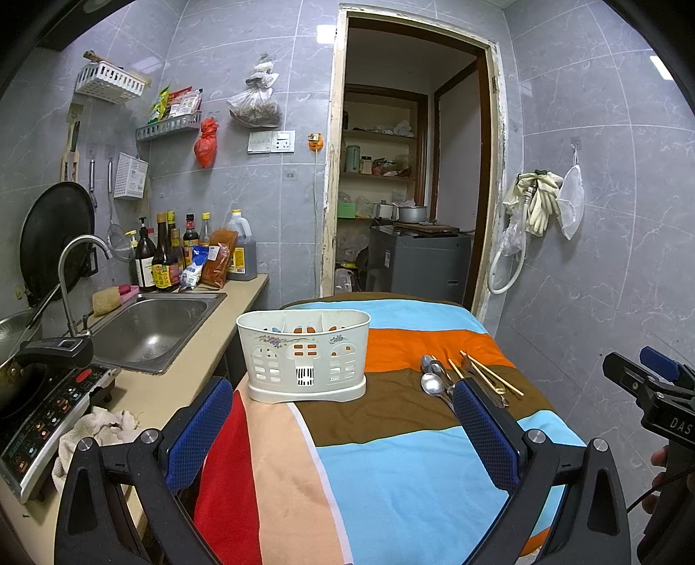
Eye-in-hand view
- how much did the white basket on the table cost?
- Can't tell from the photo, no price is shown for the basket.
- How far from the open doorway located at (x=413, y=196) is the white plastic utensil caddy located at (x=304, y=354) in cm? Answer in a sentence.
- The distance is about 216.7 cm.
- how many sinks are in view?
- There's one sink, set into the counter on the left.
- Estimate how far from the lens pixel (x=316, y=158) is. Report lengths in cm. Tell me briefly.
- 85.7 cm or so.
- The steel sink located at (x=152, y=322) — depth in cm? Tell me briefly.
- Approximately 72.1 cm.
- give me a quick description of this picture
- It's a small grey-tiled kitchen with a sink and cooktop on the left, a table with a striped cloth holding a white plastic basket and some utensils, and a doorway at the back.
